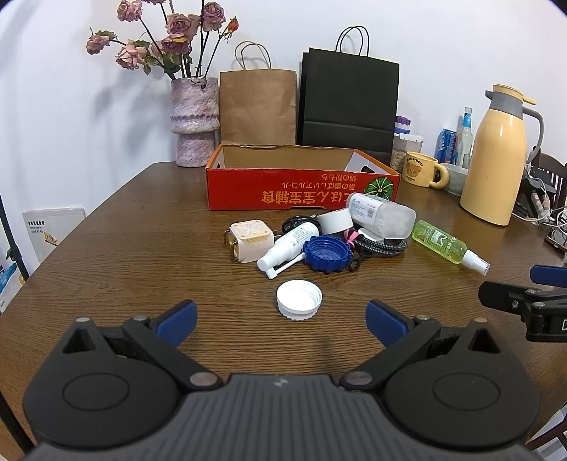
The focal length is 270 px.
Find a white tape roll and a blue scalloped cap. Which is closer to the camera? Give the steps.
White tape roll: pixel (335, 221), depth ≈ 33.7 cm
Blue scalloped cap: pixel (327, 253), depth ≈ 30.1 cm
Depths: 30.1 < 33.7
Answer: blue scalloped cap
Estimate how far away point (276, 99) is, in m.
0.631
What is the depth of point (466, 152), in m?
0.728
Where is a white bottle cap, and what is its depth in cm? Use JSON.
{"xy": [471, 260], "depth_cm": 28.6}
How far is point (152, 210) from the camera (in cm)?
41.7
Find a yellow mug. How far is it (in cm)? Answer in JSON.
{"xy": [420, 167], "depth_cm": 61.0}
